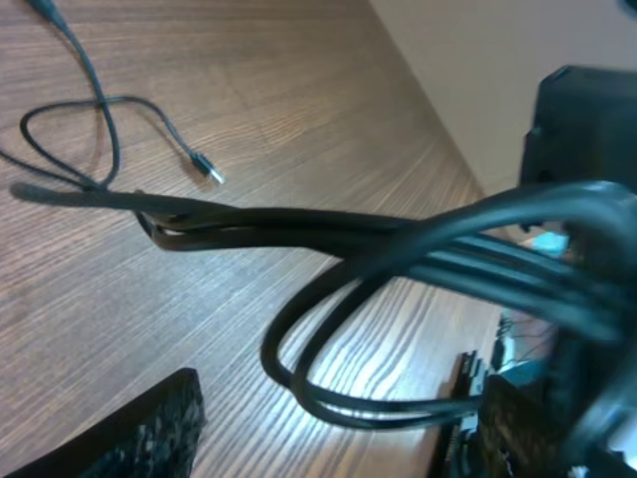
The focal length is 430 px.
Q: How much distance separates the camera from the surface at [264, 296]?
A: ~14.2 in.
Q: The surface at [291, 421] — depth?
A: ~13.1 in.
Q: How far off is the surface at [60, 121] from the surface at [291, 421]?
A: ~10.6 in.
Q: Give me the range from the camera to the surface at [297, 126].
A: ~19.0 in.
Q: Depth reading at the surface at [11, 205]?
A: ~10.2 in.
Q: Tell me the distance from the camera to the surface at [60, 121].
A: ~11.7 in.
